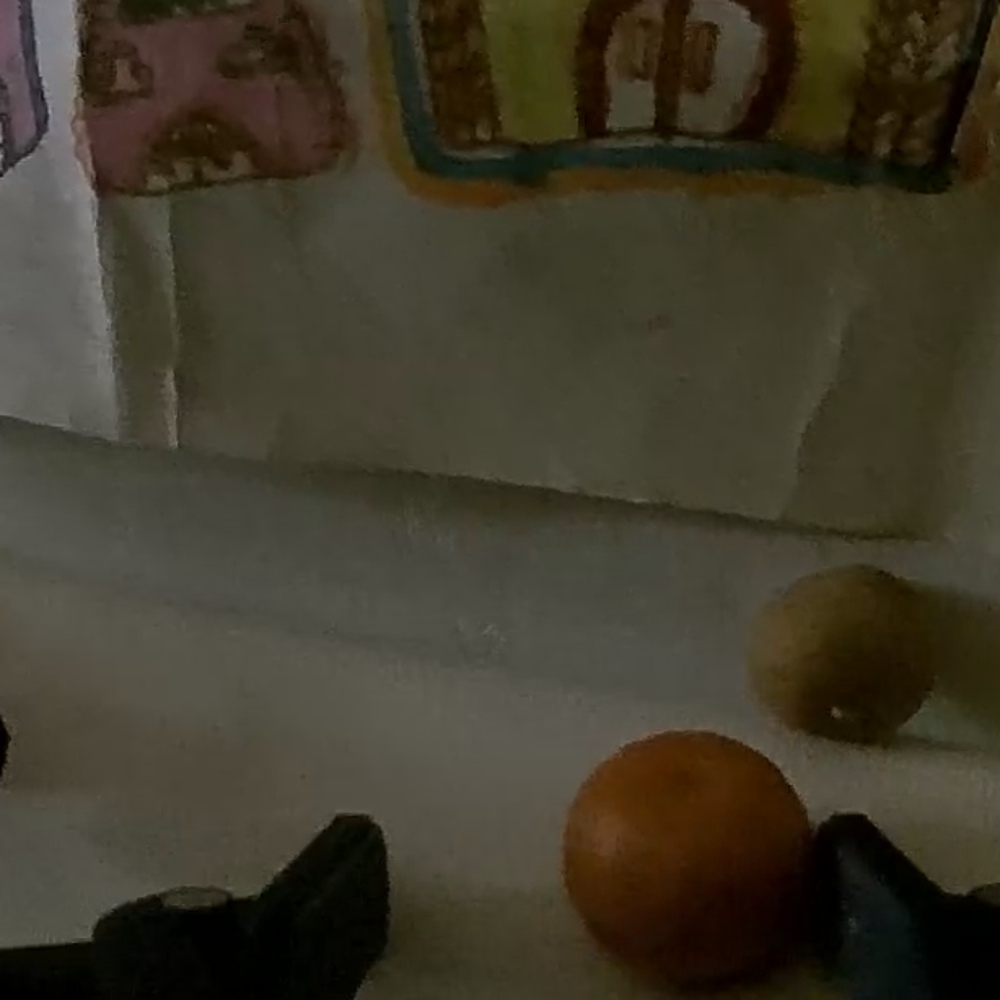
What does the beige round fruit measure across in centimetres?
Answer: roughly 3.0cm
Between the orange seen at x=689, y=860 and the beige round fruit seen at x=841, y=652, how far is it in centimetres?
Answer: roughly 4.8cm
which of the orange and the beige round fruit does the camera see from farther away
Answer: the beige round fruit
